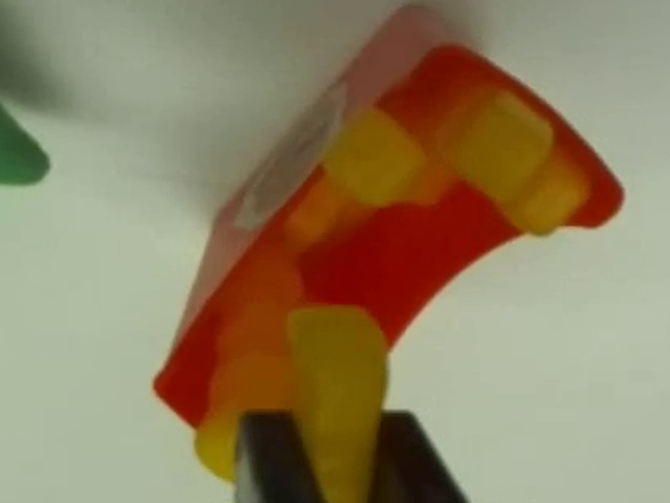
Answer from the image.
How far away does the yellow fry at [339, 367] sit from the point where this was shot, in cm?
16.4
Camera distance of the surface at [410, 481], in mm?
149
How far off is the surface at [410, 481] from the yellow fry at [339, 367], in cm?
2.1
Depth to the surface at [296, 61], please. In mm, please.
237
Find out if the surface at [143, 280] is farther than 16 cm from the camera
Yep.
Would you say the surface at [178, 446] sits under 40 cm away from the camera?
Yep.
